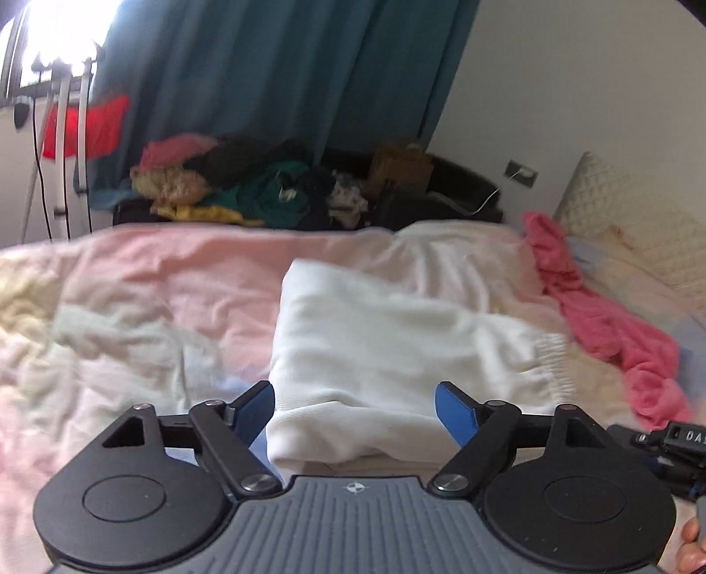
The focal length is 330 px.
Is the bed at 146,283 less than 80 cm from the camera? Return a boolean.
True
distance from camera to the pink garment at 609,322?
The pink garment at 609,322 is at a depth of 75.1 cm.
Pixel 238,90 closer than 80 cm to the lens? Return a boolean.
False
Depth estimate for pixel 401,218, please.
The z-distance from the camera to pixel 401,218 is 111.9 cm.
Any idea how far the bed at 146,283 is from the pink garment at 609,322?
Straight-line distance, the bed at 146,283 to the pink garment at 609,322: 107.9 cm.
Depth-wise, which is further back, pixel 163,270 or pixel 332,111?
Comparing how far pixel 163,270 and pixel 332,111 are from the camera, the farther is pixel 332,111.
